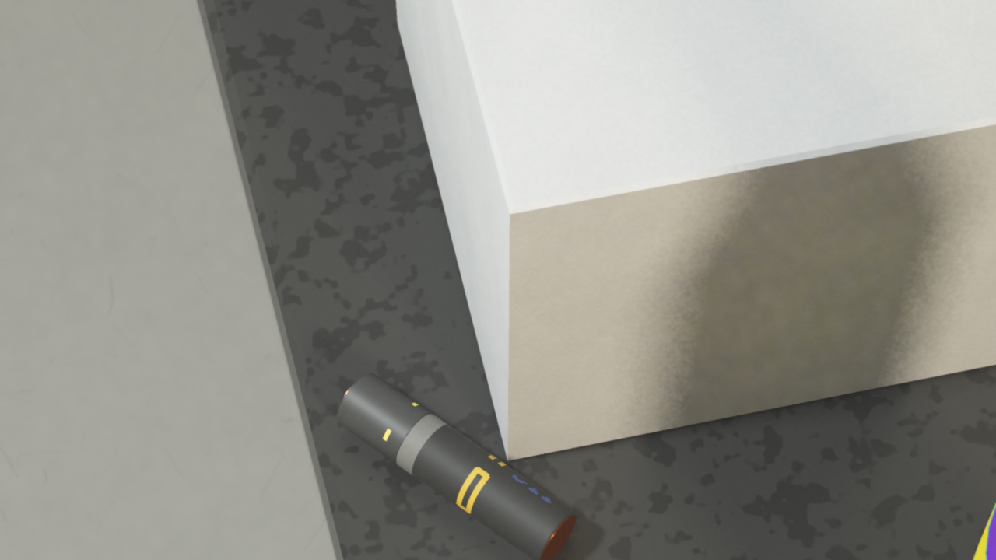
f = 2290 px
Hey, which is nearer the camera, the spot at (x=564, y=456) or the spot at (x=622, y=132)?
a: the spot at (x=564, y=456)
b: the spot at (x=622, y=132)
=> b: the spot at (x=622, y=132)
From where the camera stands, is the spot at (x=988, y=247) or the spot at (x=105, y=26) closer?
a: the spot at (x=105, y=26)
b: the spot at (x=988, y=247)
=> b: the spot at (x=988, y=247)
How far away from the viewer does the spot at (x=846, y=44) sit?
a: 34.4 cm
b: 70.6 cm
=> a: 34.4 cm
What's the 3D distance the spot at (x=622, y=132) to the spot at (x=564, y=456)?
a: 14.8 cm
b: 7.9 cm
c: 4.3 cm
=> b: 7.9 cm
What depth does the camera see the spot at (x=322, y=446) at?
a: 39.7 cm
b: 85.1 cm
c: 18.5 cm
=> a: 39.7 cm
